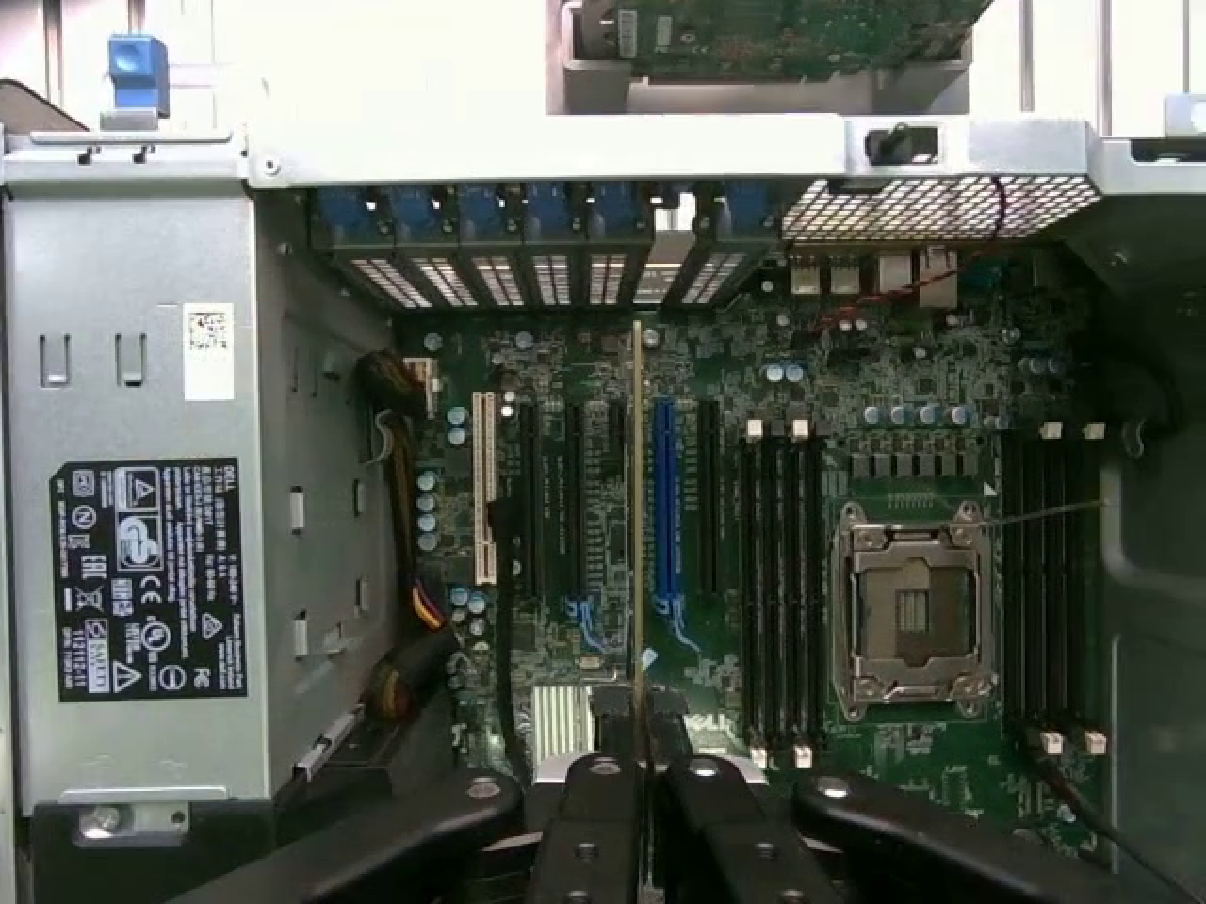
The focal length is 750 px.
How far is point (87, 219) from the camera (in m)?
0.194
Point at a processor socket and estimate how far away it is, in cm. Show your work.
Pixel: (911, 584)
Opposite edges: (911, 525), (914, 704)
Apparent span = sqrt((914 - 911)**2 + (704 - 525)**2) = 179 px
Actual span ~ 8.3 cm
Depth = focal length * actual span / apparent span = 750 * 8.3 / 179 = 34.8 cm
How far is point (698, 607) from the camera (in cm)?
34.6
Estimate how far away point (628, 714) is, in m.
0.130
